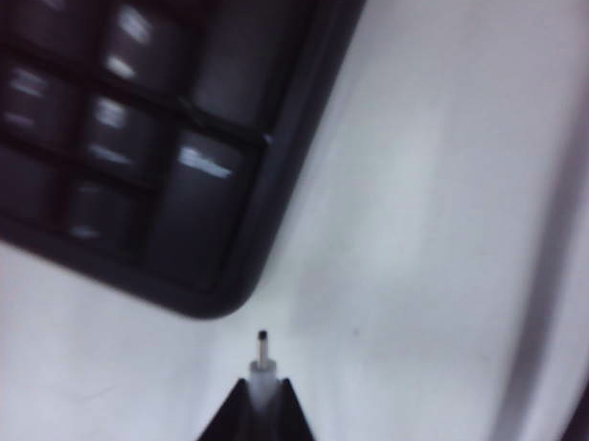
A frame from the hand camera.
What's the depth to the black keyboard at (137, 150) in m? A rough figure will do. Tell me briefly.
Somewhere near 0.10 m.
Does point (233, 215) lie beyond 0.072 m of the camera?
Yes
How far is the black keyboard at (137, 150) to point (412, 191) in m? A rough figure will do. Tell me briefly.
Roughly 0.07 m in a straight line.
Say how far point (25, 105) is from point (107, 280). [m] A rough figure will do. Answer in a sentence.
I'd say 0.04 m.
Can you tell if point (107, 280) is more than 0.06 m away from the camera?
Yes
